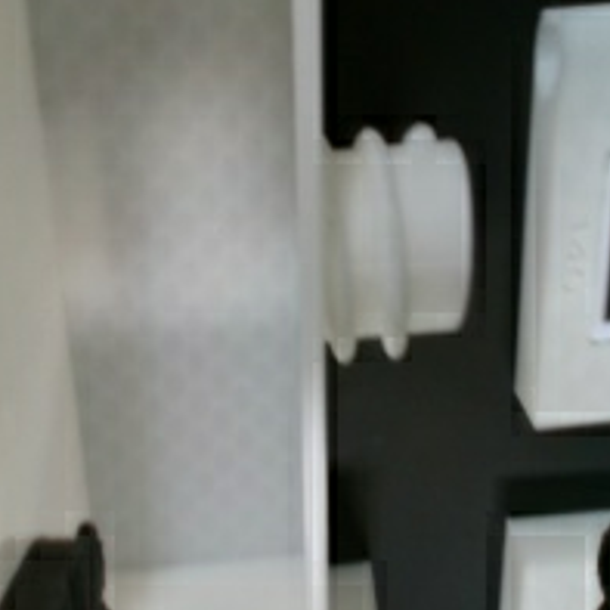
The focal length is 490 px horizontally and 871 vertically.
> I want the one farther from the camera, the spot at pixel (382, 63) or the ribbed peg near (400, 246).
The spot at pixel (382, 63).
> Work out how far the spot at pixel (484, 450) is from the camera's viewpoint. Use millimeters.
It's roughly 136 millimeters from the lens.
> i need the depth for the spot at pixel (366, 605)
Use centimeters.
Its depth is about 13.1 centimeters.
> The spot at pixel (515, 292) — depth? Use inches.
Around 5.0 inches.
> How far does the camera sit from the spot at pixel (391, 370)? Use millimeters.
Depth: 131 millimeters.
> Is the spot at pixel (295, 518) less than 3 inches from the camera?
No.
